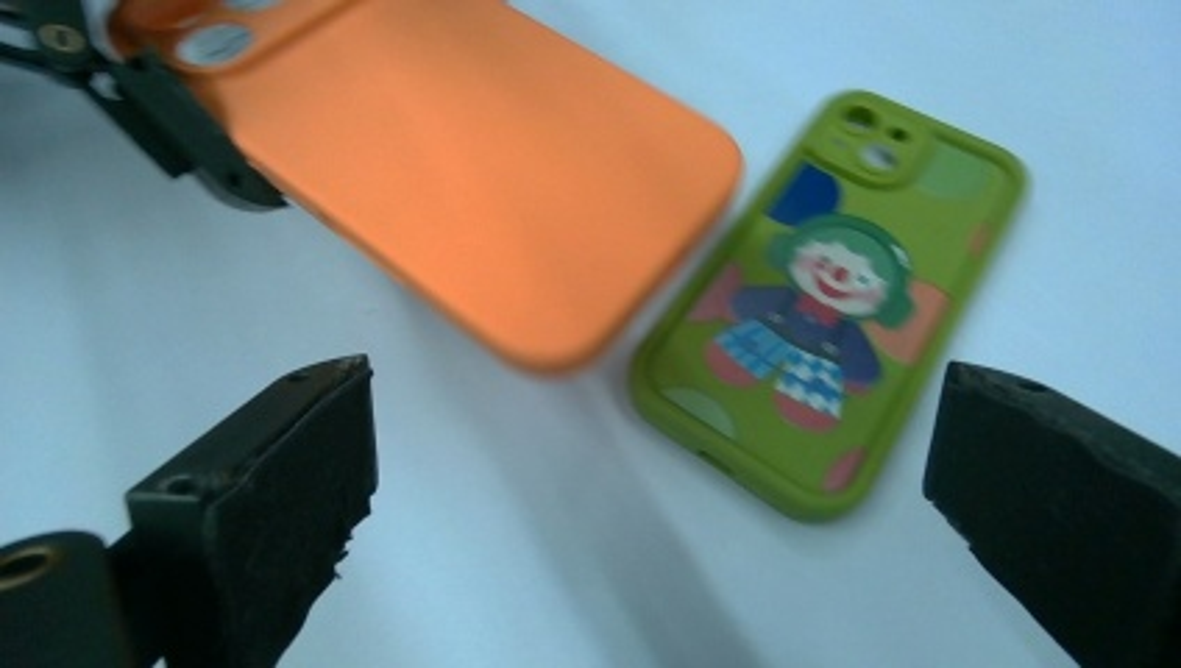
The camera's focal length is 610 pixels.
**Question:** Taking the green clown phone case near (784, 360) as the starting point, is the orange phone case near (522, 179) up or down in the frame?
(A) up (B) down
**Answer:** A

**Question:** The green clown phone case near (784, 360) is where the orange phone case near (522, 179) has to end up. Which way does it move, left or right?
(A) left (B) right
**Answer:** B

**Question:** width of the green clown phone case near (784, 360) less than 3 centimetres?
(A) Yes (B) No
**Answer:** B

